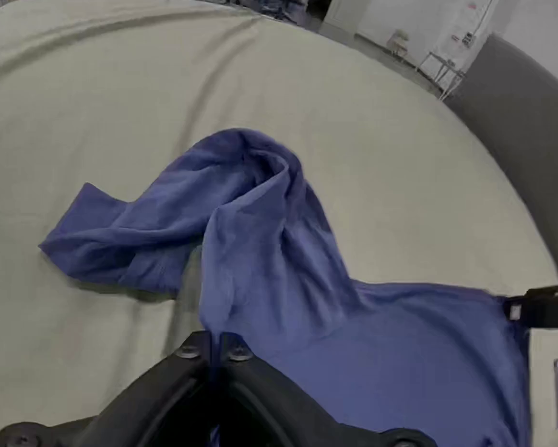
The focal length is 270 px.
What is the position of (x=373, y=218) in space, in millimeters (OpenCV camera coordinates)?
(102, -5, 287)

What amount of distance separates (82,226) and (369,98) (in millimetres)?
616

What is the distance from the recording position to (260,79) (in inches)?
15.64

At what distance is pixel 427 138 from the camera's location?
58.3 cm

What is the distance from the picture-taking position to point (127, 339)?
0.435ft

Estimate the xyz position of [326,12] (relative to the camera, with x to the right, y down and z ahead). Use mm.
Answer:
(1431, -4993, 5295)

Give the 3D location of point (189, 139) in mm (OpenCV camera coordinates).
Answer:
(-85, -82, 249)

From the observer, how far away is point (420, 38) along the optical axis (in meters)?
5.684

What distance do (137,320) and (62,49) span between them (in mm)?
438

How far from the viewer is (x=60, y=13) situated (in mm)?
372

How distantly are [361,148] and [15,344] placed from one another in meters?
0.432

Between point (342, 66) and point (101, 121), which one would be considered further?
point (342, 66)

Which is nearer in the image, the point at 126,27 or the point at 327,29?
the point at 126,27

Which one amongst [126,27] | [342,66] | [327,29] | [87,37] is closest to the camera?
[87,37]

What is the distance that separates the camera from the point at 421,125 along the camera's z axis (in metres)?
0.634

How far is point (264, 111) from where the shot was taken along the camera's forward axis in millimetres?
335

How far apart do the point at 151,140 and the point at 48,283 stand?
0.522 ft

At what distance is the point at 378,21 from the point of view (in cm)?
541.4

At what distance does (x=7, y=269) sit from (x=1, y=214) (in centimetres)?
4.9

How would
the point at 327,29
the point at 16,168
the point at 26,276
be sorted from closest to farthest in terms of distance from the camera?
1. the point at 26,276
2. the point at 16,168
3. the point at 327,29

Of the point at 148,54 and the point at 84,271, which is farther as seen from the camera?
the point at 148,54

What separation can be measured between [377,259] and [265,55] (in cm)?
46.0

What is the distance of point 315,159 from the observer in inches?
12.27
